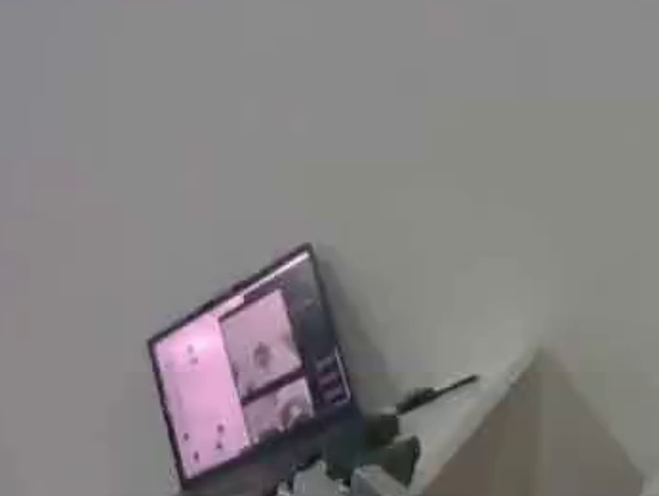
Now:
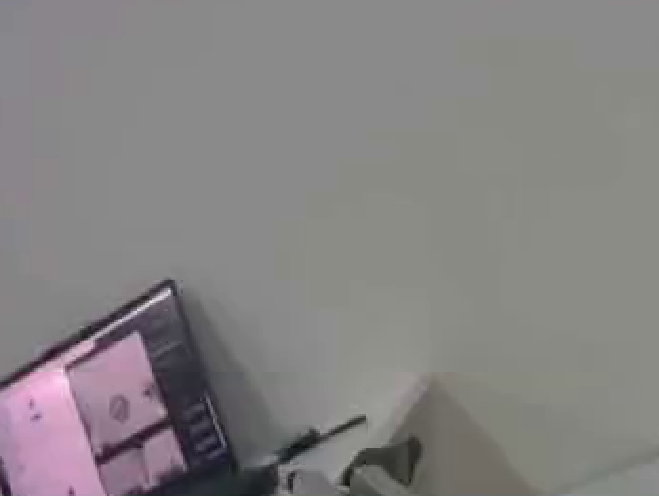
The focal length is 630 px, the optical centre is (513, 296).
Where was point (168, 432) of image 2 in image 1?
[302, 381]
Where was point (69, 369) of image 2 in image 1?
[221, 320]
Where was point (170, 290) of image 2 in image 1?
[307, 254]
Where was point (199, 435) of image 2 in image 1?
[327, 385]
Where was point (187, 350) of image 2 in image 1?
[321, 307]
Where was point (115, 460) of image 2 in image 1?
[256, 403]
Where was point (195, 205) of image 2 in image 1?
[332, 176]
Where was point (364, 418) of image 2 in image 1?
[476, 379]
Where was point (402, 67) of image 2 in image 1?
[525, 47]
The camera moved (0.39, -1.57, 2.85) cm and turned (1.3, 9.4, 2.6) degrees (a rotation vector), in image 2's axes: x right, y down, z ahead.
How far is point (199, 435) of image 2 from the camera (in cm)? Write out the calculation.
Match in image 1: (327, 385)
Lens distortion: small
Corrected for the turn = (327, 385) rotated by (-1.3, -9.4, -2.6) degrees = (212, 417)
Shift in y = 417 - 435 = -18 px
Pixels from centre = 417 - 296 = 121 px
Depth = (focal length · move down - pixels from centre · move ahead) / shift = (630 · (-1.57) - 121 · 2.85) / (-18) = (-989.1 - 344.85) / (-18) = -1333.95 / (-18) = 74.1 cm
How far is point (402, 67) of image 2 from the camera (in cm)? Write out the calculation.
Match in image 1: (525, 47)
Lens distortion: small
Corrected for the turn = (525, 47) rotated by (-1.3, -9.4, -2.6) degrees = (410, 63)
Shift in x = 410 - 402 = 8 px, too small to triangulate
Estimated depth ≈ 65.5 cm
